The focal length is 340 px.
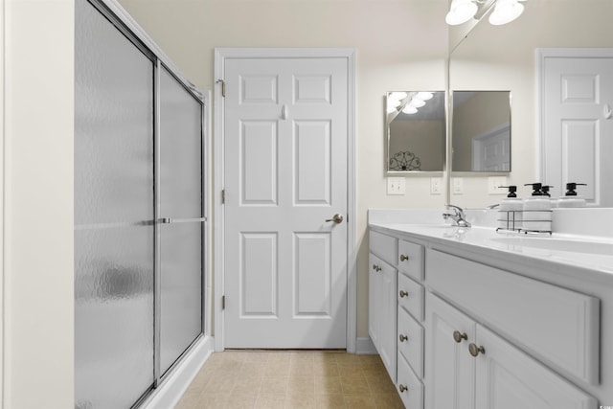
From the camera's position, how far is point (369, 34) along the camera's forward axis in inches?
87.8

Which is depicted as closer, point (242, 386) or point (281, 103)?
point (242, 386)

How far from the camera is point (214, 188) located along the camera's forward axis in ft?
7.29

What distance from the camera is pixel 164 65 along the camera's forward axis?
5.16ft

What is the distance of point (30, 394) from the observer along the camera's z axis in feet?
1.81

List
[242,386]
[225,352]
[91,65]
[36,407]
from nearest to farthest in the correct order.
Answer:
[36,407], [91,65], [242,386], [225,352]

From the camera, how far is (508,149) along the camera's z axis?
1.62m

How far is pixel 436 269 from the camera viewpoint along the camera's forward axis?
1.06 metres

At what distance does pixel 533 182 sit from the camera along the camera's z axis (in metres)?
1.43

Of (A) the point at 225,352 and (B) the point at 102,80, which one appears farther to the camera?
(A) the point at 225,352

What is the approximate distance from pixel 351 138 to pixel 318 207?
0.49m

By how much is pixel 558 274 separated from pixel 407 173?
5.77ft

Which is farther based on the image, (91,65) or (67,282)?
(91,65)

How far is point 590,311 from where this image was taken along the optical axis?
1.53ft

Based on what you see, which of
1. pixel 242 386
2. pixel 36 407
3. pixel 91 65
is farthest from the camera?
pixel 242 386

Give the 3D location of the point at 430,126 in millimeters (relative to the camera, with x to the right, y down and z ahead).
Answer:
(815, -510, 2248)

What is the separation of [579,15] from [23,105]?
1.61 metres

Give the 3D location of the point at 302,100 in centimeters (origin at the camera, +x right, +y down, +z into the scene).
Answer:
(-3, -68, 223)

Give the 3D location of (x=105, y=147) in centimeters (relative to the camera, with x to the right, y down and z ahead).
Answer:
(-64, -18, 108)

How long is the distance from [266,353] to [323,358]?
1.18ft

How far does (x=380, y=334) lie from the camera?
1.82m

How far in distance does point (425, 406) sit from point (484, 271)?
0.68 meters

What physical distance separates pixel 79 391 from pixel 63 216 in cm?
61
